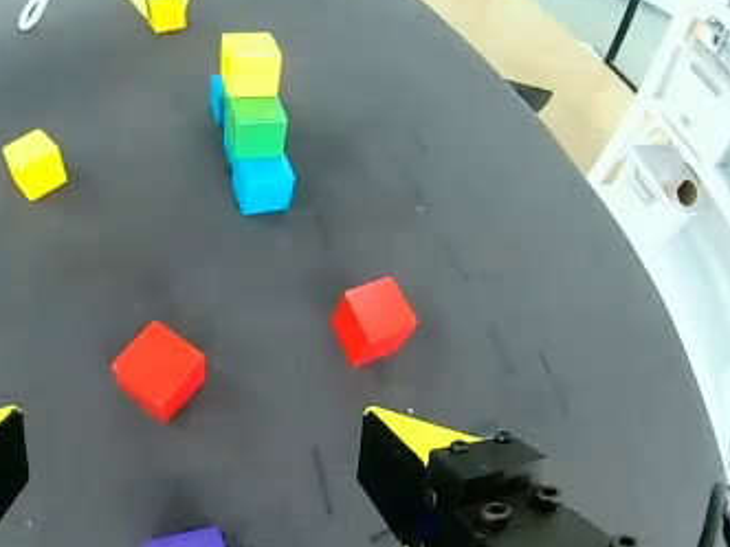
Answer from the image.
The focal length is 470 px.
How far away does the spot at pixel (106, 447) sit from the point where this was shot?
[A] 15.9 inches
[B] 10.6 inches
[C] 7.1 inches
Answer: [C] 7.1 inches
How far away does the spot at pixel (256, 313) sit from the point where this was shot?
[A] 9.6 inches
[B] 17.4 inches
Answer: [A] 9.6 inches
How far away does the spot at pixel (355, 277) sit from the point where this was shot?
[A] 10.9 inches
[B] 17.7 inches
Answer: [A] 10.9 inches
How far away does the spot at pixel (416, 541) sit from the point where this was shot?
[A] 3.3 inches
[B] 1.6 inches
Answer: [A] 3.3 inches
